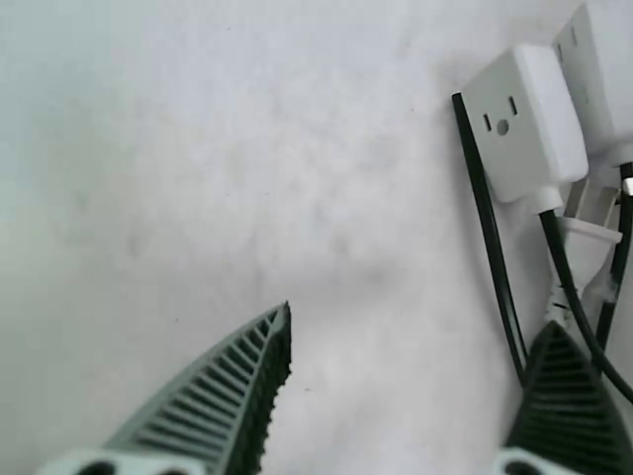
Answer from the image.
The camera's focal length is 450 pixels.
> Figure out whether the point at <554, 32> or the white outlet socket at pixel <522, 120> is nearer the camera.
The white outlet socket at pixel <522, 120>.
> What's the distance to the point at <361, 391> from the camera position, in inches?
6 inches.
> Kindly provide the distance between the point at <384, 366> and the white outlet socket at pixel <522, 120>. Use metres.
0.09 metres.
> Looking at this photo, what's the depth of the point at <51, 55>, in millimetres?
172 millimetres.
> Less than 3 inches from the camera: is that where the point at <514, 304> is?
No.
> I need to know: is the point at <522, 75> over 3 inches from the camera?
Yes.
